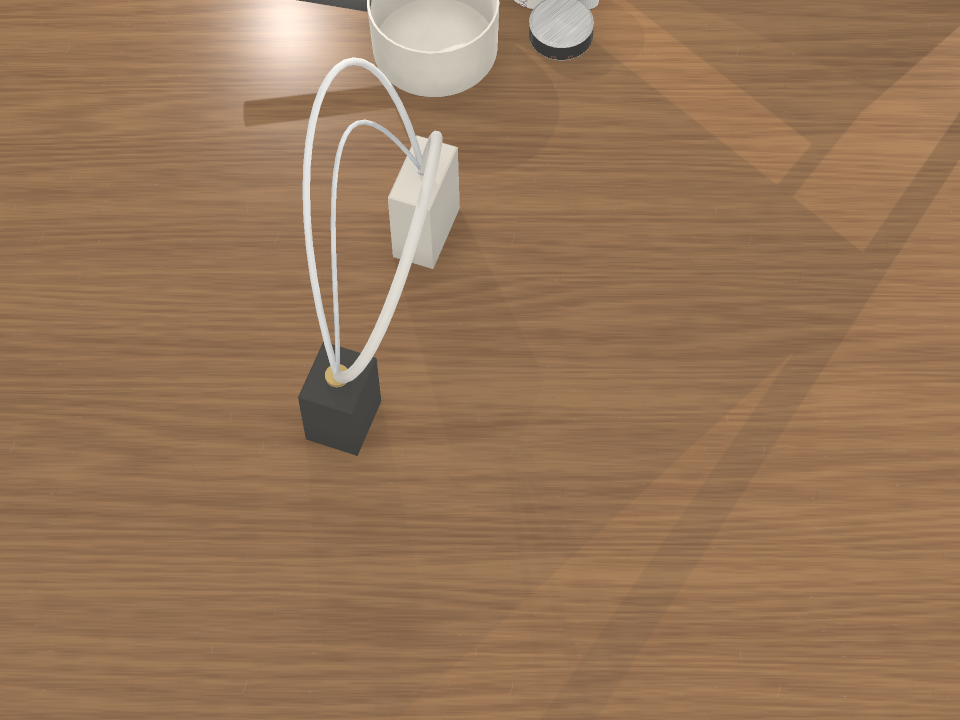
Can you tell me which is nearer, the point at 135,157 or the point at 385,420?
the point at 385,420

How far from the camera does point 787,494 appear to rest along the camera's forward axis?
2.342 metres

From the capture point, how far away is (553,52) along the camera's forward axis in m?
2.635

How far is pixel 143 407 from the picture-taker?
7.894 ft

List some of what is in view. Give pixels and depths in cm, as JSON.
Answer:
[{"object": "can", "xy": [561, 29], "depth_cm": 263.3}]

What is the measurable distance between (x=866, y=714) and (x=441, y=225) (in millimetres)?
770

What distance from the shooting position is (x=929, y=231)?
2517 millimetres

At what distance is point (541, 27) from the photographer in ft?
8.646

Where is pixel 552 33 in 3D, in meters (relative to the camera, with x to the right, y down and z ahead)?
(0.095, -0.426, 2.630)

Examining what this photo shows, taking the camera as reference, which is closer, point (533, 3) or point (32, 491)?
point (32, 491)

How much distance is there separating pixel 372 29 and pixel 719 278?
1.802 ft

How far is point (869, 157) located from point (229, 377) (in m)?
0.859

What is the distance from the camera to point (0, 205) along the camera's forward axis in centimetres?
254.9

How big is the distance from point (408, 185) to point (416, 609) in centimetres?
50.3

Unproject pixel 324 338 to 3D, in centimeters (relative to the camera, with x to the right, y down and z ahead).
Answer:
(-17.5, -2.4, 226.6)

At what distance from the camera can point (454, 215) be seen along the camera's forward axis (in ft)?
8.272

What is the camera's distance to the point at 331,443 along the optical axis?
236.5cm
